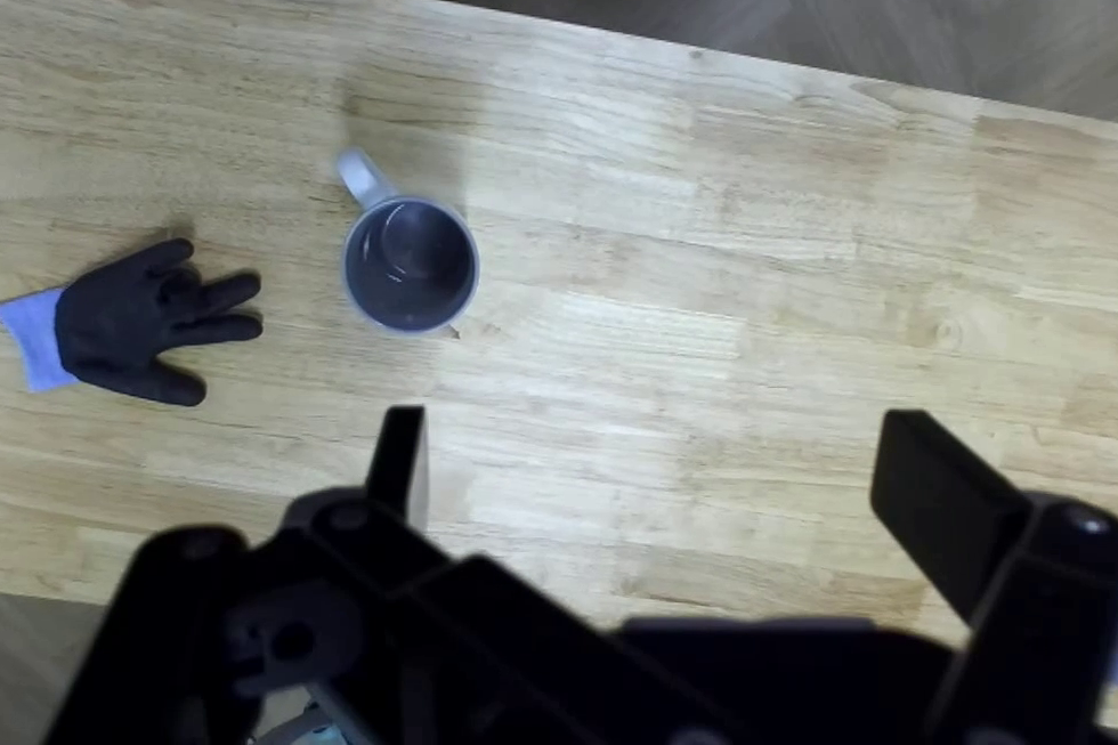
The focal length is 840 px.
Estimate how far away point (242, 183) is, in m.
0.608
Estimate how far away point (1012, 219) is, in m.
0.638
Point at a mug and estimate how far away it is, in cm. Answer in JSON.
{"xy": [410, 261], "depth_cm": 61.2}
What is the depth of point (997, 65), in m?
1.277
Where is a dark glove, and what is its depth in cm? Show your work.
Position in the image: (130, 323)
Edges: (27, 382), (258, 292)
Span in pixels = sqrt((258 - 27)**2 + (382 - 292)**2) = 248 px
Real span ~ 19.0 cm
Distance from the camera = focal length * real span / span in pixels = 840 * 19.0 / 248 = 64.4 cm
